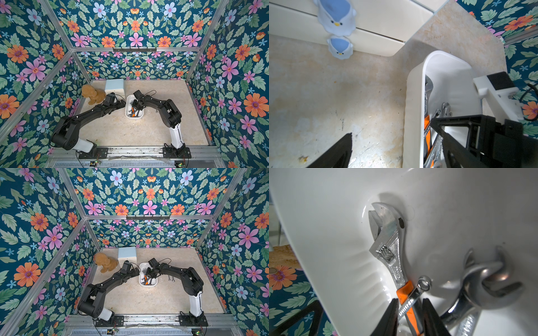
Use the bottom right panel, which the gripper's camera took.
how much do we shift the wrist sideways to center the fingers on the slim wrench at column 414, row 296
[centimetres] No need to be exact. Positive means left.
-1
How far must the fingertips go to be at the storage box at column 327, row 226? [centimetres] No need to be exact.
10
